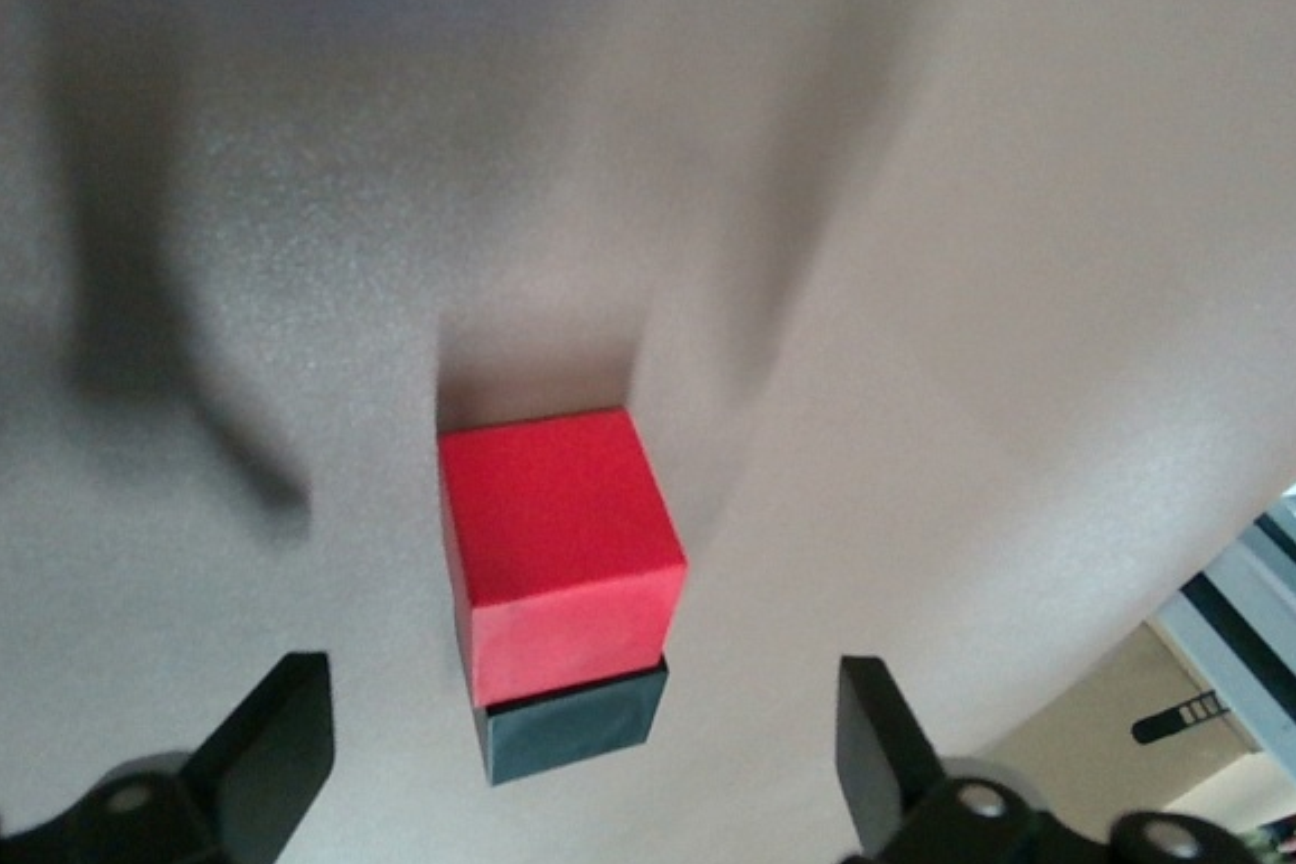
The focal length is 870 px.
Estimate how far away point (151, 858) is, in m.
0.096
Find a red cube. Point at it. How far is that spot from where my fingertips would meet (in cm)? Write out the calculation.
Where the fingertips would meet: pixel (587, 713), depth ≈ 16.4 cm
Red cube: pixel (562, 545), depth ≈ 13.3 cm
Forward = object depth − fingertip depth = 13.3 − 16.4 = -3.1 cm
Right of the fingertips ≈ -0.2 cm
Down from the fingertips ≈ -3.8 cm
Distance = √(forward² + right² + down²) = √((-3.1)² + (-0.2)² + (-3.8)²) = 4.9 cm
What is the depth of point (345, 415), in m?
0.132
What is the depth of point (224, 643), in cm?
16.5
